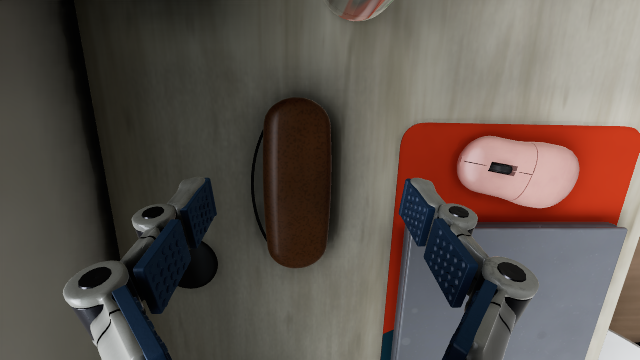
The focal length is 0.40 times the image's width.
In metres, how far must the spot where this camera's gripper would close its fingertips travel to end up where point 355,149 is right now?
0.136

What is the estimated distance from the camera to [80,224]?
0.248 meters

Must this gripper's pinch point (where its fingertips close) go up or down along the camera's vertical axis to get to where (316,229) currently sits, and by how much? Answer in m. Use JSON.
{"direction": "down", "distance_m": 0.035}

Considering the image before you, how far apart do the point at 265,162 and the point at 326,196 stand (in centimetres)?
6.1

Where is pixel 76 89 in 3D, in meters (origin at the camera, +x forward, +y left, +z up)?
(0.243, 0.220, 0.082)

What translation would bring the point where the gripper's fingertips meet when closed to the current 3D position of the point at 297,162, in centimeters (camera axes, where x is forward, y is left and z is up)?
(8.4, 1.3, 2.5)

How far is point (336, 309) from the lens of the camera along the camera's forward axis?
12.10 inches

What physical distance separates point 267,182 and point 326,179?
0.051m

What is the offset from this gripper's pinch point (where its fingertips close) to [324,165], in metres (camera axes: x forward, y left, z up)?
(0.092, -0.009, 0.023)

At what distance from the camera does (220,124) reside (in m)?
0.250

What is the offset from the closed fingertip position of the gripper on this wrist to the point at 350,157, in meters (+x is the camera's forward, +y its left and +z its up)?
(0.125, -0.036, 0.032)

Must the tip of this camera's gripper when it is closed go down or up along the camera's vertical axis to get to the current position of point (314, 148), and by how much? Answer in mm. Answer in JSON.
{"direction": "up", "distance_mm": 36}

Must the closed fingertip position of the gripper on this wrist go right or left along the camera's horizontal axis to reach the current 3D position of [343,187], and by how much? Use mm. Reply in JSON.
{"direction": "right", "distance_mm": 29}

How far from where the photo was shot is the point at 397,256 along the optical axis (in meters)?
0.292

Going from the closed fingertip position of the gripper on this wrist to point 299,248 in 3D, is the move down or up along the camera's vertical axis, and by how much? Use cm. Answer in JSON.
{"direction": "down", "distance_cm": 5.2}

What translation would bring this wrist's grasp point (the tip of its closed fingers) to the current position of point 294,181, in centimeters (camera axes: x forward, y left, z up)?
(8.7, 1.6, 0.9)

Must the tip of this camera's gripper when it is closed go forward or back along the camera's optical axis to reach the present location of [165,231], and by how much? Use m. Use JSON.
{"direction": "back", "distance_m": 0.041}

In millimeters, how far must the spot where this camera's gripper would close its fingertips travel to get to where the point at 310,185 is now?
91

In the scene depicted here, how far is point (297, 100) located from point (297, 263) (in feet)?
0.480

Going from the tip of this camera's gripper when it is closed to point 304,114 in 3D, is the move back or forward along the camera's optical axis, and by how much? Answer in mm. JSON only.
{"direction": "forward", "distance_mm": 77}
